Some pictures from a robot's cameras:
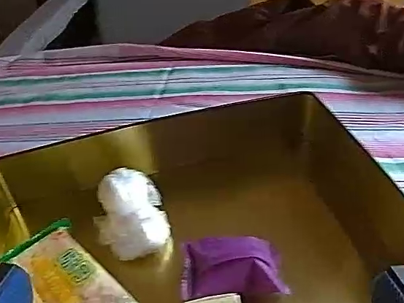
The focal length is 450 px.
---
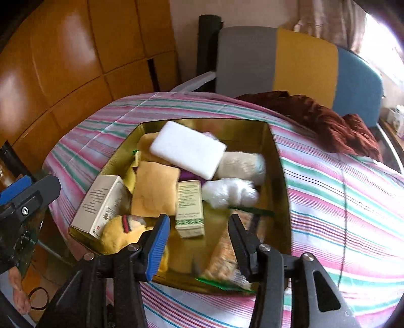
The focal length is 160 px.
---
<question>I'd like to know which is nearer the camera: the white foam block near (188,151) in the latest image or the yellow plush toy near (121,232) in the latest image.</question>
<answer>Between the white foam block near (188,151) in the latest image and the yellow plush toy near (121,232) in the latest image, the one closer to the camera is the yellow plush toy.</answer>
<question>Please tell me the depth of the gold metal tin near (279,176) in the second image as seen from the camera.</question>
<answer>Looking through the camera, the gold metal tin near (279,176) in the second image is about 18.3 centimetres away.</answer>
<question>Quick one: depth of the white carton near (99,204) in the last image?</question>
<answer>Looking through the camera, the white carton near (99,204) in the last image is about 17.0 centimetres away.</answer>
